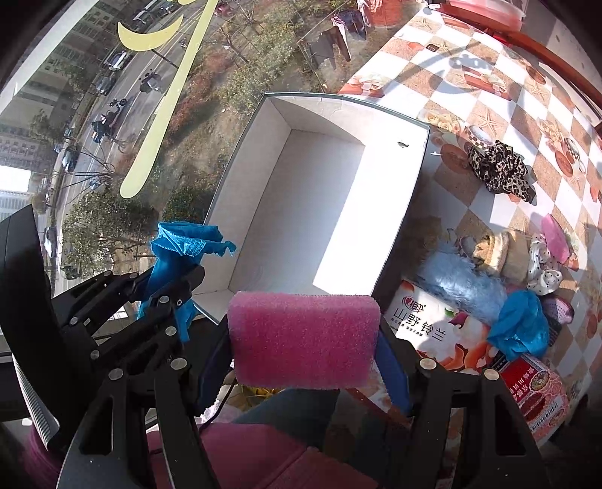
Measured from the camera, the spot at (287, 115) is 286 millimeters away.
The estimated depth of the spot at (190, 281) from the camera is 161 millimeters.
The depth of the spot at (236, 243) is 338 millimeters.
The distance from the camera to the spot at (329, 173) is 311 millimeters.
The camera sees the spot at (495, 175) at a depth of 215 millimeters.
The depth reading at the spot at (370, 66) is 287 millimeters.
